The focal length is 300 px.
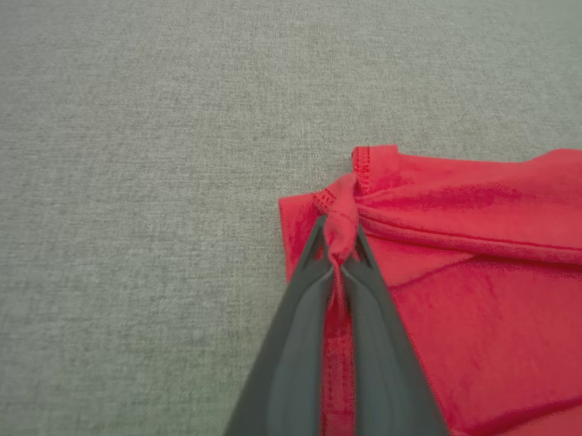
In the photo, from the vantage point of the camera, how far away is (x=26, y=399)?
0.096 metres

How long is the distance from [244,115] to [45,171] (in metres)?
0.085

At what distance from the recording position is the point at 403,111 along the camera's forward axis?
0.142m

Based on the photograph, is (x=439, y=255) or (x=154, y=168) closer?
(x=439, y=255)

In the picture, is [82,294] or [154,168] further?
[154,168]

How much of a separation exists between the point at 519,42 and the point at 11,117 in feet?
0.966

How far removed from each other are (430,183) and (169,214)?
0.342 ft

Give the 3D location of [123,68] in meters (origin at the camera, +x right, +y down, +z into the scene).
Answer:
(-0.086, -0.077, 0.158)

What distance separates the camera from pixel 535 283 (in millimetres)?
104

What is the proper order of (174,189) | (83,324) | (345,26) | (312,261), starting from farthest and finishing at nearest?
(345,26) → (174,189) → (83,324) → (312,261)

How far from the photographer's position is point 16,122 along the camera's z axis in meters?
0.143

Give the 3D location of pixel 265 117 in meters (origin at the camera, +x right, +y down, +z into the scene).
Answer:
(-0.012, -0.048, 0.141)

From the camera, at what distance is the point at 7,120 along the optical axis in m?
0.144

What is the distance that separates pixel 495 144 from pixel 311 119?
0.299ft

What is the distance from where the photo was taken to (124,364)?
99 millimetres

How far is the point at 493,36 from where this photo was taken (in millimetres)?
178

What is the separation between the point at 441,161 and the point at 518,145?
0.153 feet

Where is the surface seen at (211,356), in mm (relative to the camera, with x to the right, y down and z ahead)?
(-25, 44, 99)

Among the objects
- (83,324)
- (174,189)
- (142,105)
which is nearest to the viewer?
(83,324)

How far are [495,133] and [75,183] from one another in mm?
191

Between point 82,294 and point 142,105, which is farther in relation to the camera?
point 142,105

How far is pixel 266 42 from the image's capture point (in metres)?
0.168

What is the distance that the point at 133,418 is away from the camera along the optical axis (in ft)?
0.306
